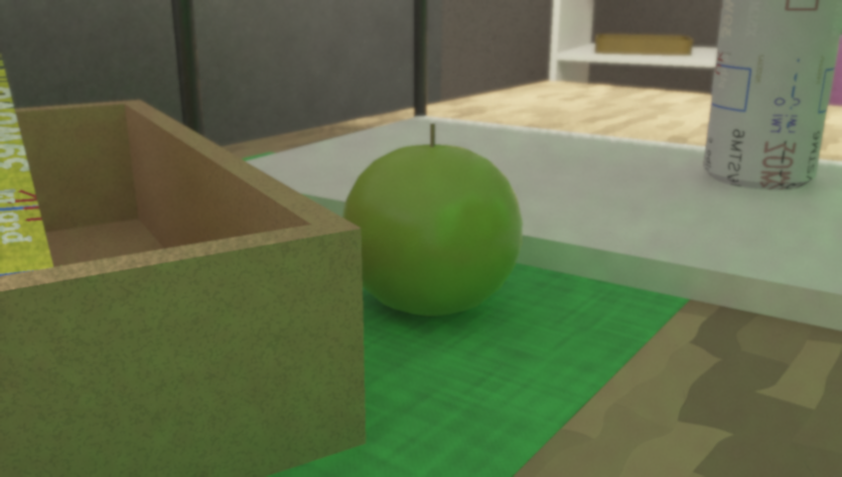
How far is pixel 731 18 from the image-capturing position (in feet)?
1.604

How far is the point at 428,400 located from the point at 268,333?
0.080 meters

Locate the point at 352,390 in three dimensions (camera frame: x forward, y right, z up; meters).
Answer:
(0.247, -0.022, -0.049)

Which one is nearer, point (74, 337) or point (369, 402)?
point (74, 337)

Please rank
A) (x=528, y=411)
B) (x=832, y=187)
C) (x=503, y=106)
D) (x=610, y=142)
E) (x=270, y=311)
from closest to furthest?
1. (x=270, y=311)
2. (x=528, y=411)
3. (x=832, y=187)
4. (x=610, y=142)
5. (x=503, y=106)

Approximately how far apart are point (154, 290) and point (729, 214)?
0.352 meters

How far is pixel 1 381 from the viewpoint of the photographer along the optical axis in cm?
19.0

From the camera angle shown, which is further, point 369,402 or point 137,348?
point 369,402

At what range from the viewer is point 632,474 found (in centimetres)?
24.1

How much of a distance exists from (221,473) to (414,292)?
0.118 metres

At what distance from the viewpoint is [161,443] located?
21.7cm

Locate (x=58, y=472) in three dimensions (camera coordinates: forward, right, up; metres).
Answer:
(0.204, -0.096, -0.062)

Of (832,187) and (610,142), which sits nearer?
(832,187)

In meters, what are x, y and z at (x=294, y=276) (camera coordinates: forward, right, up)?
(0.225, -0.037, -0.011)

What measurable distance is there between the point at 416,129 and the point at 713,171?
275 millimetres

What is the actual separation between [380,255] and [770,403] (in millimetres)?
158

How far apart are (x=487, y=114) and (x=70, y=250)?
0.548m

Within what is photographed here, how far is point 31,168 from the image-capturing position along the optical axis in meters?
0.444

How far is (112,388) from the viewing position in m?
0.205

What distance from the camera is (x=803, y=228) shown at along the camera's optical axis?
0.425 metres

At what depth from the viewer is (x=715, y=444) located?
0.257 metres

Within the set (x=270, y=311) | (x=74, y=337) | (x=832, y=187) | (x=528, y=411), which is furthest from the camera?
(x=832, y=187)

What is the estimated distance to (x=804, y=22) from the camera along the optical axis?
1.519 ft
